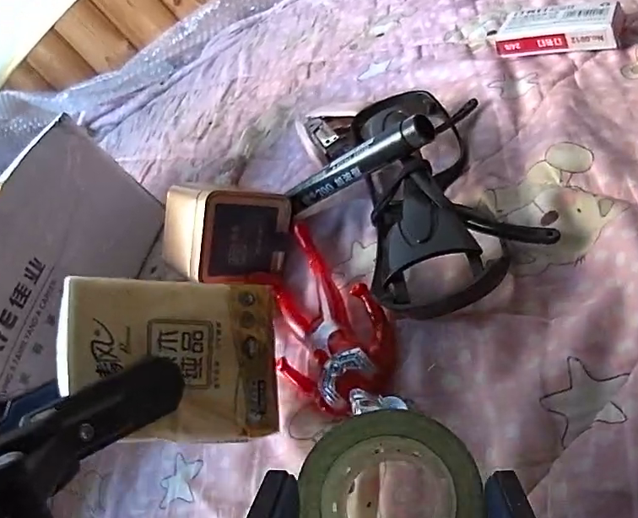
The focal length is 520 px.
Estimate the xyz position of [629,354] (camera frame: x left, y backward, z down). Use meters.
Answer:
(-0.090, -0.130, 0.025)

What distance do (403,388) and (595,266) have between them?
7.8 cm

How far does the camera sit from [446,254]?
7.34 inches

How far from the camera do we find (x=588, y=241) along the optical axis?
164 mm

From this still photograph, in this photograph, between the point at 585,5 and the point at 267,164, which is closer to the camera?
the point at 585,5

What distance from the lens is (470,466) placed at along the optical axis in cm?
11.0

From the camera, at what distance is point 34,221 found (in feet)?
1.001

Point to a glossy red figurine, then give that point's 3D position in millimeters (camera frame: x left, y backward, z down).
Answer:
(338, 331), at (-7, -190, 27)

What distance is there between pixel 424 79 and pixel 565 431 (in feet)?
0.782

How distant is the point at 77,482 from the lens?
0.261 m

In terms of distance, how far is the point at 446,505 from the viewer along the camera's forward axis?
108 mm

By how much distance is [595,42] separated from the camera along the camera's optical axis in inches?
8.98

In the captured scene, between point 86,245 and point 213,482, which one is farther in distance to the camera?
point 86,245

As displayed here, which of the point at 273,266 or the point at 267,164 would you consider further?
the point at 267,164

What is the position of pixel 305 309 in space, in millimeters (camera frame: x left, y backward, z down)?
(6, -229, 22)

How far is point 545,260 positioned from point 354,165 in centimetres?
9.7

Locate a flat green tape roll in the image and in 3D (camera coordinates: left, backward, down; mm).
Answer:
[391, 504], at (-21, -146, 75)

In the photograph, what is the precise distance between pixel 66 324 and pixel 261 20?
1.960 feet

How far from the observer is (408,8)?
40.7 cm
